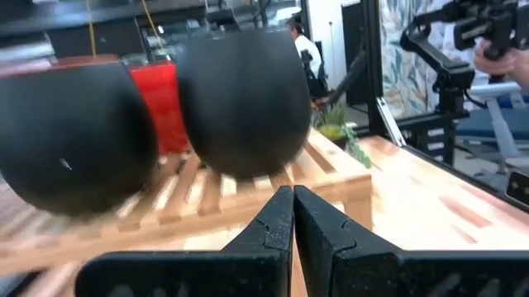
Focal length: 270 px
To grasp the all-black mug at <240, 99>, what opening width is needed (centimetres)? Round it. Around 10 cm, I'd say.
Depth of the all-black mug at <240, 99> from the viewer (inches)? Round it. The camera is 7 in from the all-black mug at <240, 99>.
